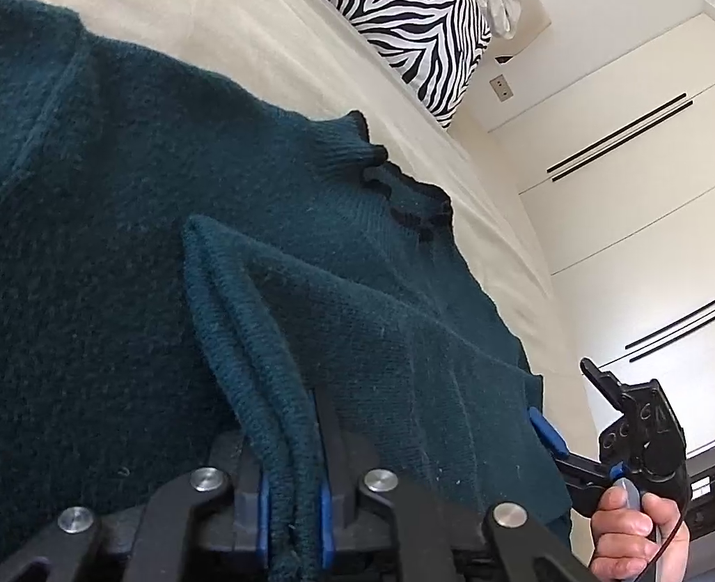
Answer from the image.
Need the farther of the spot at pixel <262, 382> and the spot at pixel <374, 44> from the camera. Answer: the spot at pixel <374, 44>
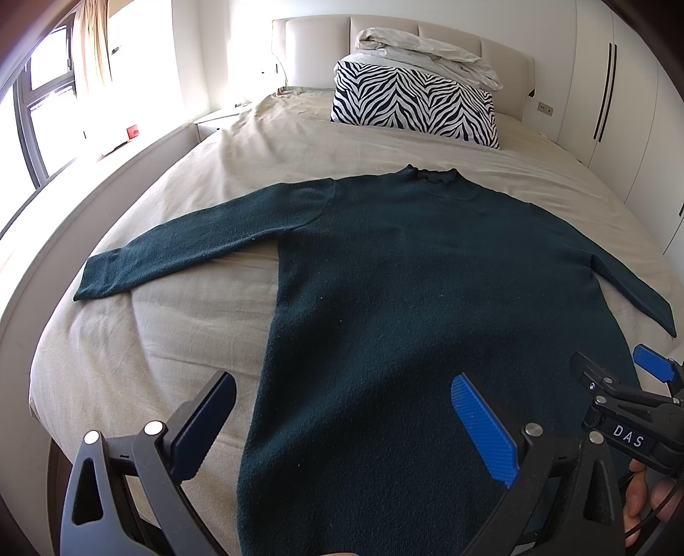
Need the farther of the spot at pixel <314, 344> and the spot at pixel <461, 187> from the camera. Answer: the spot at pixel <461, 187>
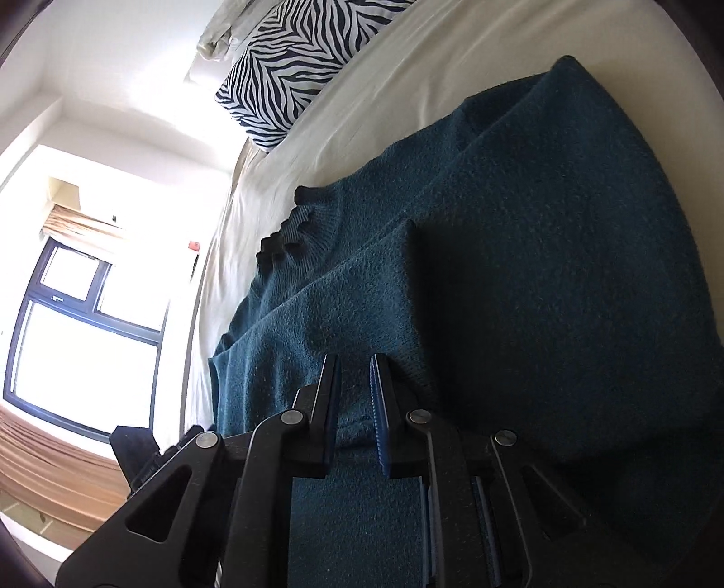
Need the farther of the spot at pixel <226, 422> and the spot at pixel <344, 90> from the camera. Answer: the spot at pixel <344, 90>
